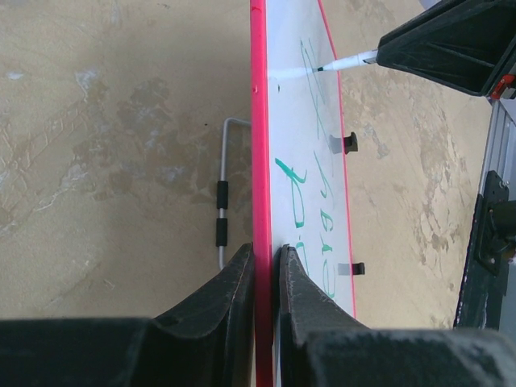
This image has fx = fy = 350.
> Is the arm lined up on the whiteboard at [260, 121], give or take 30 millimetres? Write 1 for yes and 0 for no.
0
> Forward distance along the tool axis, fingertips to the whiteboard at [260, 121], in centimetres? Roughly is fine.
3 centimetres
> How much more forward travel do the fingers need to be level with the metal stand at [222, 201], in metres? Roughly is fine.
0.13 metres
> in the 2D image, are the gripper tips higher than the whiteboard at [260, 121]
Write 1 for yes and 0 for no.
0
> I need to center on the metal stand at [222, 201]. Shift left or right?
Left
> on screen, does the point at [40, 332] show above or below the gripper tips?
Below
